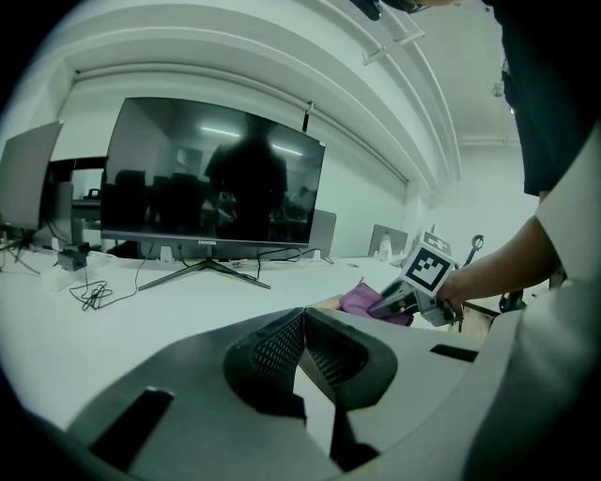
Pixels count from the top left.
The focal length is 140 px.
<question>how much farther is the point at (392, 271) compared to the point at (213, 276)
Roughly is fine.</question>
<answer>0.34 meters</answer>
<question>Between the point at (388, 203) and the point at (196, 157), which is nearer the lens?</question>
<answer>the point at (196, 157)</answer>
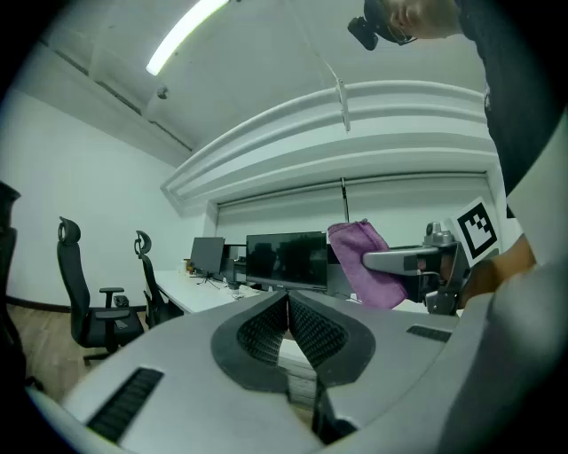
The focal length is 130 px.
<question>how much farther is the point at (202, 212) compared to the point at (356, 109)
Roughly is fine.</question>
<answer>1.05 meters</answer>
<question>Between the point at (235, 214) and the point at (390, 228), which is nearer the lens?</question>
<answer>the point at (390, 228)</answer>
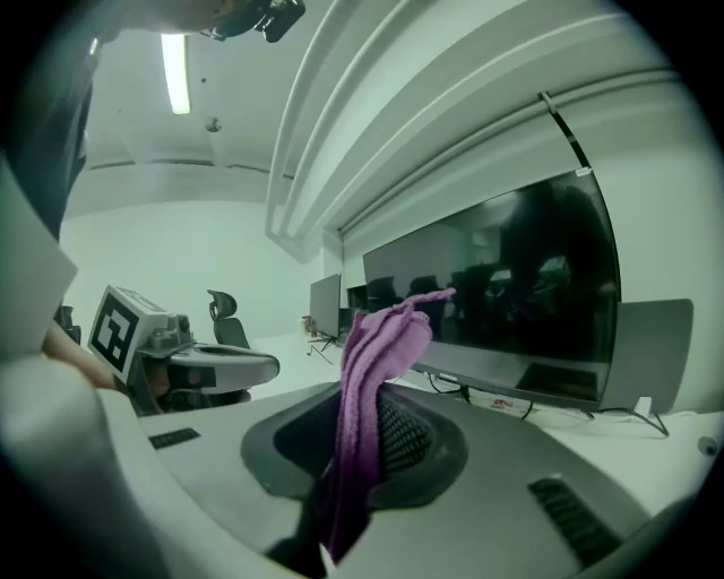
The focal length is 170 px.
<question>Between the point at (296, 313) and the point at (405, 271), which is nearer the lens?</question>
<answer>the point at (405, 271)</answer>
